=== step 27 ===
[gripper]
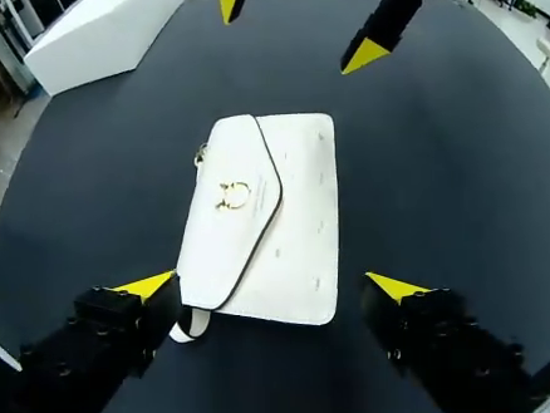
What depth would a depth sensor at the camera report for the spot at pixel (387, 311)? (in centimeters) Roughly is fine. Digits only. 9
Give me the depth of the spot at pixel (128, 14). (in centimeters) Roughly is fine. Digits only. 37
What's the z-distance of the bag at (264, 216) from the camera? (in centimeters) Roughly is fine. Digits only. 22
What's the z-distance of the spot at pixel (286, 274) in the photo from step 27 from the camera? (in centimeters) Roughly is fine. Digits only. 20
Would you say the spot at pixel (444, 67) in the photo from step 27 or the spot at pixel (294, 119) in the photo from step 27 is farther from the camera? spot at pixel (444, 67) in the photo from step 27
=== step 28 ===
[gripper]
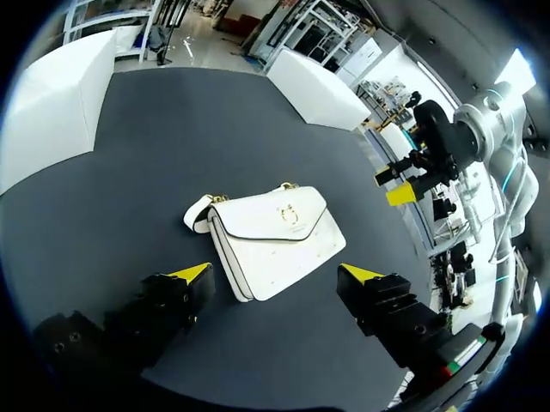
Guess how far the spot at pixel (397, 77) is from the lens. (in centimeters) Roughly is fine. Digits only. 363
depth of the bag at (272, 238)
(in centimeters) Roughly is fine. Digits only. 23
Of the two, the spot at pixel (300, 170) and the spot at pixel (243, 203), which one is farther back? spot at pixel (300, 170)
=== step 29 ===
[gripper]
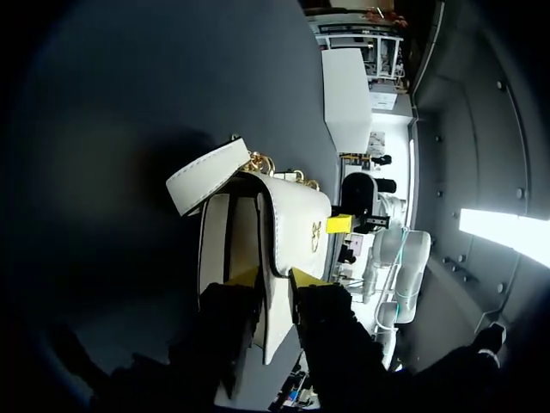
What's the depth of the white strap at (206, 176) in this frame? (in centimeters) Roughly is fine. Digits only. 8
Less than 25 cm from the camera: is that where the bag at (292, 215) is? yes
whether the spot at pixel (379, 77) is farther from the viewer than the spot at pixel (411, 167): no
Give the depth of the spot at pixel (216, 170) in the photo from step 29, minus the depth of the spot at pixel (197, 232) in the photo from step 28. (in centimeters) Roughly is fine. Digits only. -16
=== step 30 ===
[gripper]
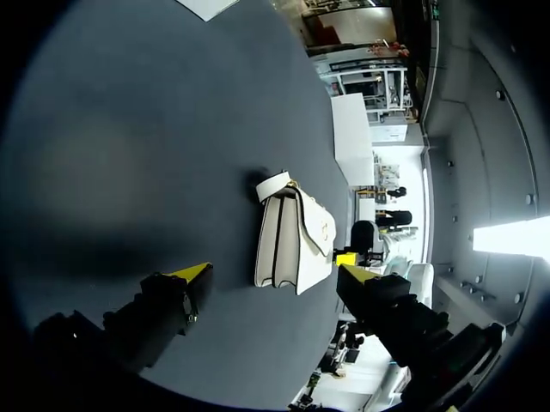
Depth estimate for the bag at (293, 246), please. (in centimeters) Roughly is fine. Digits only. 21
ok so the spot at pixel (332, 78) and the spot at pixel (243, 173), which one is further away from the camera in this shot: spot at pixel (332, 78)
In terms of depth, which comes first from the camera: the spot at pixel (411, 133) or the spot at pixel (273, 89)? spot at pixel (273, 89)
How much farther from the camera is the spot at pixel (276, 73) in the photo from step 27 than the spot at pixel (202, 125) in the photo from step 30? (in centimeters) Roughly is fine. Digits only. 23
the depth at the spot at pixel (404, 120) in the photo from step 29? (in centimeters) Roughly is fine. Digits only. 413
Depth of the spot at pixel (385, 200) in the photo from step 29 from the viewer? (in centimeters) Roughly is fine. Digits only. 38
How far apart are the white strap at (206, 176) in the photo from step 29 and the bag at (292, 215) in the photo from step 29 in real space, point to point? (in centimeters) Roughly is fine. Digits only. 6
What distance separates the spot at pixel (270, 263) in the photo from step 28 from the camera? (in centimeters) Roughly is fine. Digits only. 22
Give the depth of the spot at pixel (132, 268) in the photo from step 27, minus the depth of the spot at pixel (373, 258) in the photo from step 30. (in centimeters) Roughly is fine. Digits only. -9
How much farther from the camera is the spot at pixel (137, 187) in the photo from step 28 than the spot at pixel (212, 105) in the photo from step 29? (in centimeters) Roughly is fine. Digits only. 10
